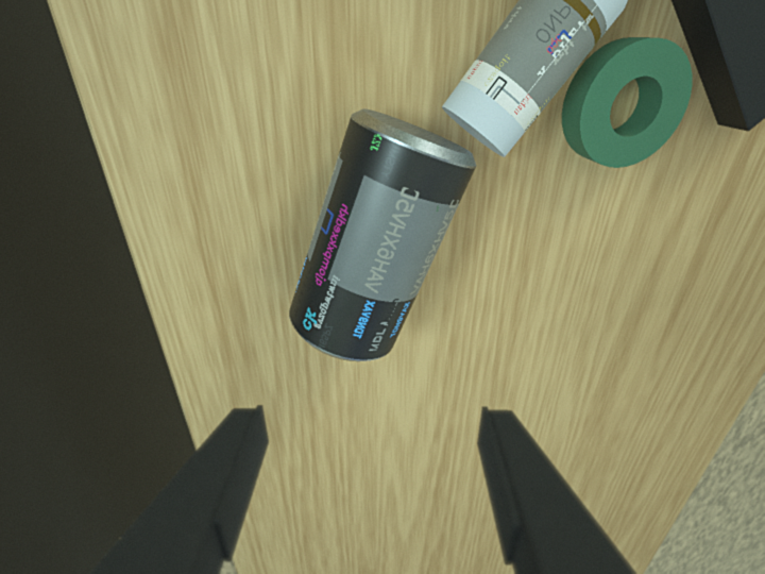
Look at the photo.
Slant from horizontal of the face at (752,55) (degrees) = 0
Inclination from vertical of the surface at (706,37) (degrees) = 0
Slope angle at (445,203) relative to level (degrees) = 30
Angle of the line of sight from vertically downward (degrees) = 33
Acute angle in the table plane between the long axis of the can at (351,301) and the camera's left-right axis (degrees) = 69
